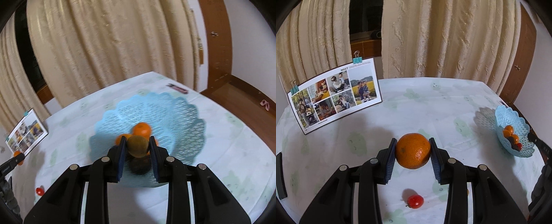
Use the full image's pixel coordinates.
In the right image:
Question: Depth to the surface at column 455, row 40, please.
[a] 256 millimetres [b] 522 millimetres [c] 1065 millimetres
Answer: b

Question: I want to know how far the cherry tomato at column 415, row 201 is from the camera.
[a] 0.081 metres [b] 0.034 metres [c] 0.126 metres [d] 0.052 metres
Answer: c

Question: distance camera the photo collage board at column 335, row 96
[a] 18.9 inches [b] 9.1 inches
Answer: b

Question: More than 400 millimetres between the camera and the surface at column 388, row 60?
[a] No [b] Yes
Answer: b

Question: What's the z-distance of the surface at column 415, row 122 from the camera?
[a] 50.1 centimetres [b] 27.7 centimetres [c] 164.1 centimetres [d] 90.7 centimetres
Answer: b

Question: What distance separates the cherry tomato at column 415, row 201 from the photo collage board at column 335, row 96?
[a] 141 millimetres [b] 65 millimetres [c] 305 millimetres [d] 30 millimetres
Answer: c

